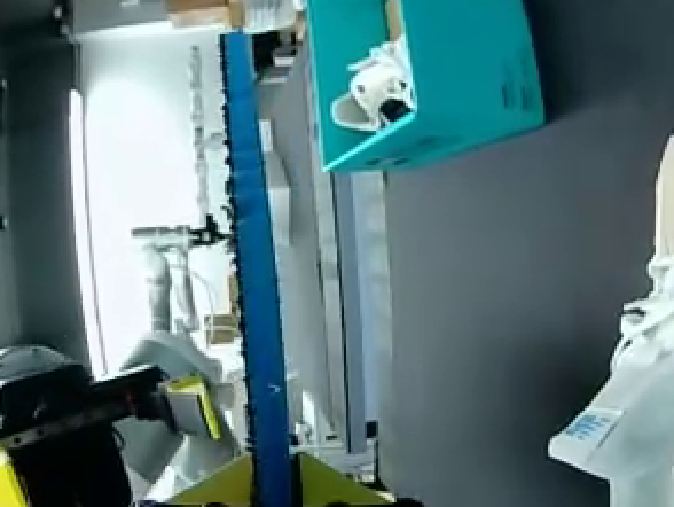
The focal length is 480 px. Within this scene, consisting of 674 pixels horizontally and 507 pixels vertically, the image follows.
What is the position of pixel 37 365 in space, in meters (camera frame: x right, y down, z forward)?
(-0.224, 0.084, 0.306)

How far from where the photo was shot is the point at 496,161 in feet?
1.679

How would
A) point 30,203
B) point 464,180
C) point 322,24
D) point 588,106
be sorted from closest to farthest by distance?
point 588,106 → point 464,180 → point 322,24 → point 30,203

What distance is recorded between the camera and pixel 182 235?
1.662 meters

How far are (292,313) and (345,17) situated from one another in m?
1.632

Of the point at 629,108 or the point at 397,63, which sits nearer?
the point at 629,108

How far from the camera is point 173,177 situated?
4.513 metres

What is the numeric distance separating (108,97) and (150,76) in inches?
19.09

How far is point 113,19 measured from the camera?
13.972 feet

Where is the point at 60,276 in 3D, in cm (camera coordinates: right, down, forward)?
(-283.1, 21.3, 437.5)

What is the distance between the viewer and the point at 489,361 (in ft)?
1.836

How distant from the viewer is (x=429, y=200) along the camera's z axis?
69.7 centimetres

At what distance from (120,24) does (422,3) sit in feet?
16.509

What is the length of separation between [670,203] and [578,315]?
0.192m

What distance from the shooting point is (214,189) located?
413.2cm

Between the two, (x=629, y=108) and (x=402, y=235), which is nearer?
(x=629, y=108)

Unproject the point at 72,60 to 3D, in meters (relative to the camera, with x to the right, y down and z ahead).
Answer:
(-2.743, -2.108, 4.271)

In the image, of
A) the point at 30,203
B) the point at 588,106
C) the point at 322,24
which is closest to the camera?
the point at 588,106

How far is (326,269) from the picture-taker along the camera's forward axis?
57.54 inches

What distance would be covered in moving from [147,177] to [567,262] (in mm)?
4626

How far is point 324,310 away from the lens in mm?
1532

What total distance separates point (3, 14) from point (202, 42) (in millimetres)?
2218

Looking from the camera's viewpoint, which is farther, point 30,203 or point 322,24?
point 30,203
